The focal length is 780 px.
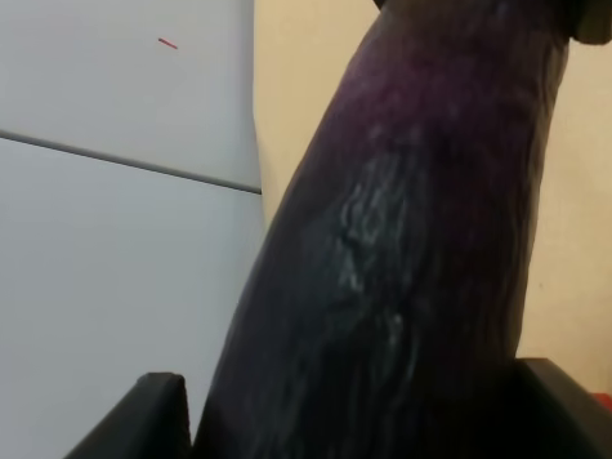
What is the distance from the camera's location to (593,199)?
0.275m

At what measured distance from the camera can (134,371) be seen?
405 mm

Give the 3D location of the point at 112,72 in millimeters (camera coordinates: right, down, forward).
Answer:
(-101, -82, 416)

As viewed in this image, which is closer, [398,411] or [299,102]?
[398,411]

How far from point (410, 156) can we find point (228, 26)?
0.381m

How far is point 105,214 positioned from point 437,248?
0.334 meters

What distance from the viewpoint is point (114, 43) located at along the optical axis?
0.418 metres

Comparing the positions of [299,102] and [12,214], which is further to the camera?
[299,102]

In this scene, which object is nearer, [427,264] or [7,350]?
[427,264]

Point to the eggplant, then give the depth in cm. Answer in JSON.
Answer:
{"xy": [411, 253], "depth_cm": 9.3}

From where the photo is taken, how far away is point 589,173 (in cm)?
27.8

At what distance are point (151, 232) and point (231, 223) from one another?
0.048m

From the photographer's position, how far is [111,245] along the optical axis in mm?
406

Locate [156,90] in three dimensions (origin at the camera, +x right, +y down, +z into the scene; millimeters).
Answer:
(-81, -75, 429)

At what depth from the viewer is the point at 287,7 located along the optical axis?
1.434 ft

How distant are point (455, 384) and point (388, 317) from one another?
0.036ft

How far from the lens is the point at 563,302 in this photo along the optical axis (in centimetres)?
27.7

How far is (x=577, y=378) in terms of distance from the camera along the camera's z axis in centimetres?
26.8
